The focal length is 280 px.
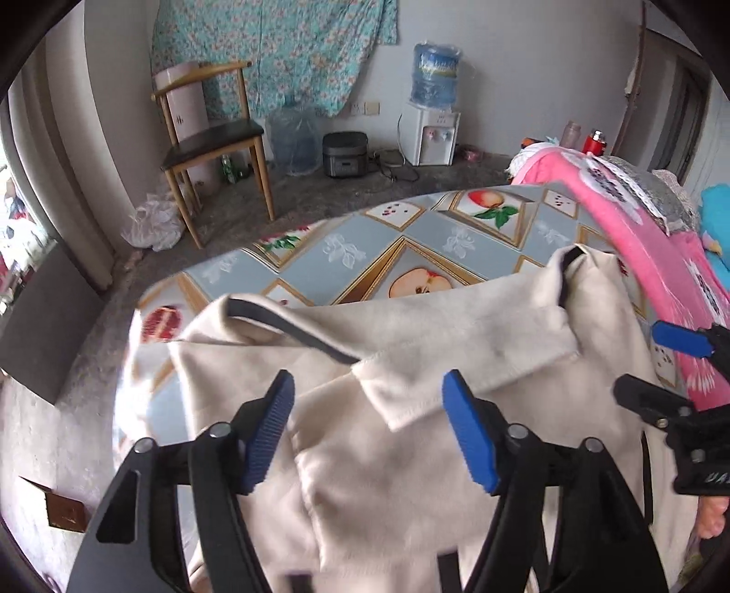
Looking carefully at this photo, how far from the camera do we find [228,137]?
82.4cm

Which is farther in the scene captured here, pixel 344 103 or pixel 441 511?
pixel 344 103

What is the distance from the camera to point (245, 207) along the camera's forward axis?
121.9 centimetres

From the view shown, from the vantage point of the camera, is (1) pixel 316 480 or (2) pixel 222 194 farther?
(2) pixel 222 194

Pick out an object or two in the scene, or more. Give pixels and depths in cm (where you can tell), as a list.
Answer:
- wooden chair (214,137): 85.1 cm
- water dispenser (433,123)

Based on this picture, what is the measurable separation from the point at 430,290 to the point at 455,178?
4.668 feet

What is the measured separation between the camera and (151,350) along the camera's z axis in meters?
0.243

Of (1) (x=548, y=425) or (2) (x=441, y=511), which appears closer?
(2) (x=441, y=511)

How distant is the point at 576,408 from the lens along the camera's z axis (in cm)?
18.2

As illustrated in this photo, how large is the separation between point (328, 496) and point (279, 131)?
1.550 m

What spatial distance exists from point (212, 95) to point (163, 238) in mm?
850

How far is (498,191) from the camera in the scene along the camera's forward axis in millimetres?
391

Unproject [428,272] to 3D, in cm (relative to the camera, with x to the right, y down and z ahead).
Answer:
(6.9, -3.9, 30.1)

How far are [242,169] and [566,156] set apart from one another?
5.225 feet

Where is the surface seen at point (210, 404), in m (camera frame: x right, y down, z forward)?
(-0.125, 0.079, 0.191)

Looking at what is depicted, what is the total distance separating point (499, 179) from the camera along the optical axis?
4.845ft

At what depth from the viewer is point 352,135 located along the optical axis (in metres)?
1.309

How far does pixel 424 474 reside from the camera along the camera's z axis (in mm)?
175
